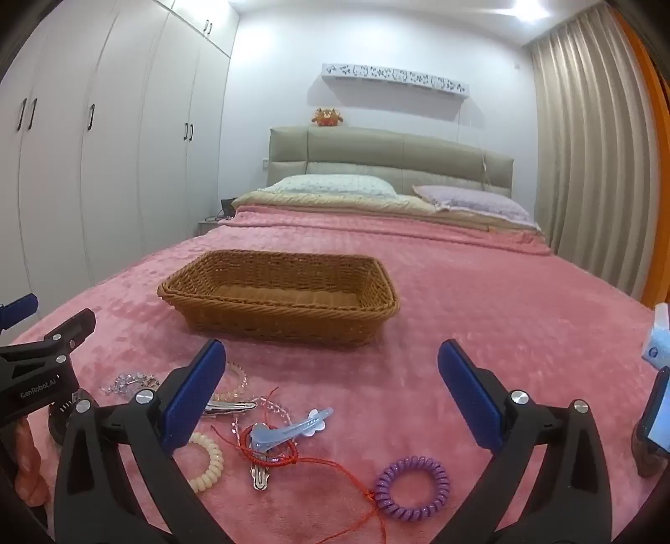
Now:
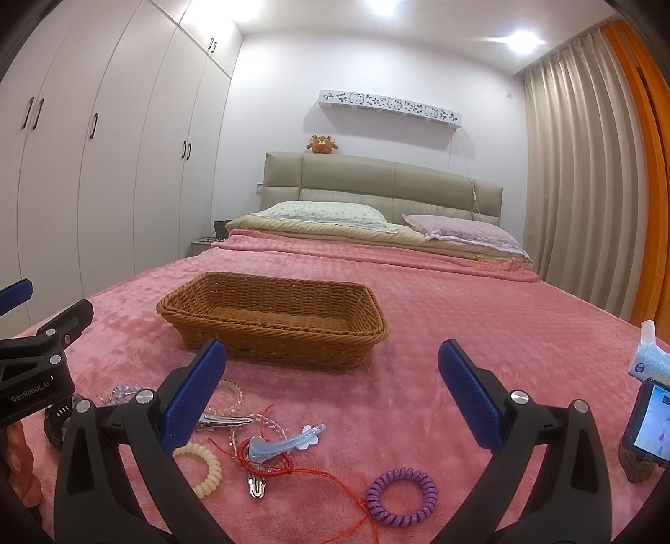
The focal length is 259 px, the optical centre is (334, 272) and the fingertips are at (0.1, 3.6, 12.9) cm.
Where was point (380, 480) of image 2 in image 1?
[389, 470]
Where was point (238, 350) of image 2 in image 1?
[243, 330]
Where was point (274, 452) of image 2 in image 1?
[278, 441]
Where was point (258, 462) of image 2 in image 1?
[261, 451]
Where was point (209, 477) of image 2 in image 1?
[211, 468]
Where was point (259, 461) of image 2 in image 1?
[262, 450]
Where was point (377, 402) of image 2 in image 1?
[388, 382]
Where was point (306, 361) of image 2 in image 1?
[314, 339]
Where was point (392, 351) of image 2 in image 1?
[404, 325]
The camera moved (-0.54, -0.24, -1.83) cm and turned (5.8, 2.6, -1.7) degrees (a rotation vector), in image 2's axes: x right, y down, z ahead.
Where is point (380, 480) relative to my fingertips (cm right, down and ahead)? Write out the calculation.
Match in image 1: (389, 470)
Lens distortion: too large to triangulate
Depth ~ 14.1 cm
Right of the camera ~ 3.3 cm
Down from the camera ~ 15.3 cm
From the fingertips = (right, down, depth) - fingertips = (3.3, 15.3, 14.1) - (0.1, 3.6, 12.9) = (3.2, 11.7, 1.2) cm
Between the fingers? no
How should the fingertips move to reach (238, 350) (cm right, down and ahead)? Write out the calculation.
Match in image 1: (243, 330)
Lens distortion: too large to triangulate
Depth ~ 28.8 cm
Right of the camera ~ -11.7 cm
Down from the camera ~ 9.5 cm
From the fingertips = (right, down, depth) - fingertips = (-11.7, 9.5, 28.8) - (0.1, 3.6, 12.9) = (-11.8, 5.9, 15.9) cm
Between the fingers? no
